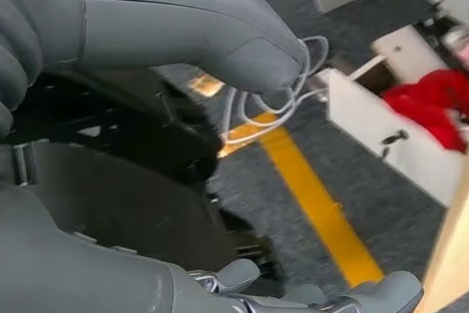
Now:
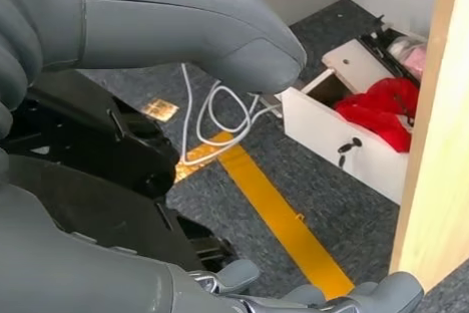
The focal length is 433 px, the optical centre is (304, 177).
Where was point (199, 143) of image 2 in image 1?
[243, 122]
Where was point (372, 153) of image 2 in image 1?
[417, 148]
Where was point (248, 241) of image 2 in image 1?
[283, 225]
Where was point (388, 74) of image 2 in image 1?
[441, 65]
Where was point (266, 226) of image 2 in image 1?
[302, 211]
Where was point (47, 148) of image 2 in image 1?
[98, 129]
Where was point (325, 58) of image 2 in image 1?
[375, 44]
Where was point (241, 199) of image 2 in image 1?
[279, 182]
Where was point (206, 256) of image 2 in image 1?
[245, 252]
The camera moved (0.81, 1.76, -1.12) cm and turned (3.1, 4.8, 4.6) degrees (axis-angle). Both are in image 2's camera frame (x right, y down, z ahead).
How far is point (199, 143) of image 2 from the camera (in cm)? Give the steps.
In image 1: (243, 122)
Lens distortion: small
With the camera's turn undone = (243, 122) rotated by (-3.1, -4.8, -4.6) degrees = (203, 152)
Parallax in y = 152 - 143 = 9 px, too small to triangulate
Estimated depth ≈ 88.0 cm
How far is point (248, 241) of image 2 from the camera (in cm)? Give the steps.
In image 1: (283, 225)
Lens distortion: small
With the camera's turn undone = (283, 225) rotated by (-3.1, -4.8, -4.6) degrees = (251, 252)
Parallax in y = 252 - 241 = 11 px
Pixels from centre = 252 - 177 = 75 px
Depth = (focal length × move down - pixels from centre × move ahead) / parallax = (433 × 1.76 - 75 × (-1.12)) / 11 = (762.08 - (-84)) / 11 = 846.08 / 11 = 76.9 cm
